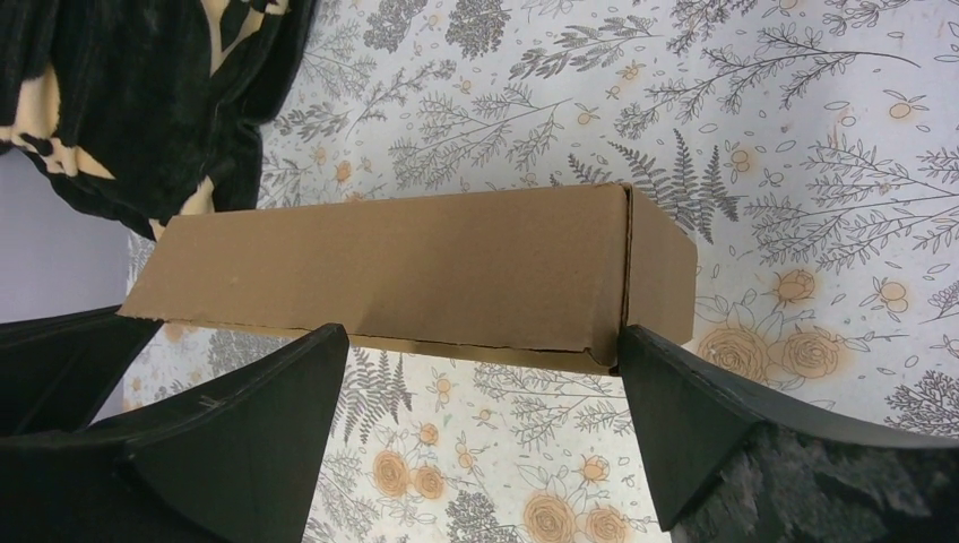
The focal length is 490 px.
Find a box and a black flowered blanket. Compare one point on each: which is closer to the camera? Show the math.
Box: at (504, 276), depth ≈ 15.3 cm
Black flowered blanket: at (145, 82), depth ≈ 44.5 cm
Compare the depths: 15.3 < 44.5
Closer: box
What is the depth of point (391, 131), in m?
0.43
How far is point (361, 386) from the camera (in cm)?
44.2
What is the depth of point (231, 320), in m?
0.21
